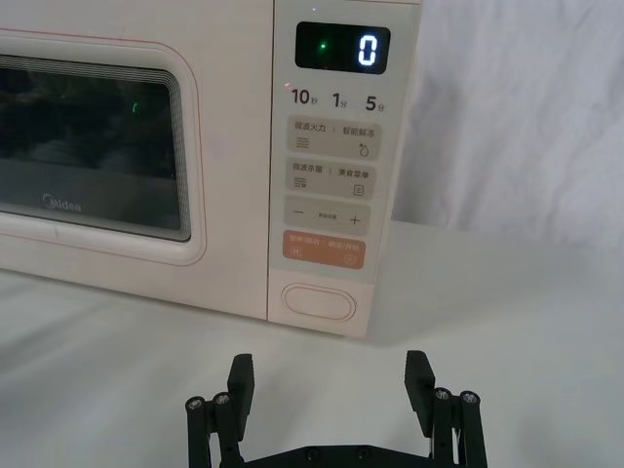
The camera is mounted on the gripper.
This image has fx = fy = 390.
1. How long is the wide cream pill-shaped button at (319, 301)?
5.8 centimeters
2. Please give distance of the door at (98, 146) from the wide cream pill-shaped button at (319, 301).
19.9 centimeters
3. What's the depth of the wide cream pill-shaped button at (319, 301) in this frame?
29.4 centimeters
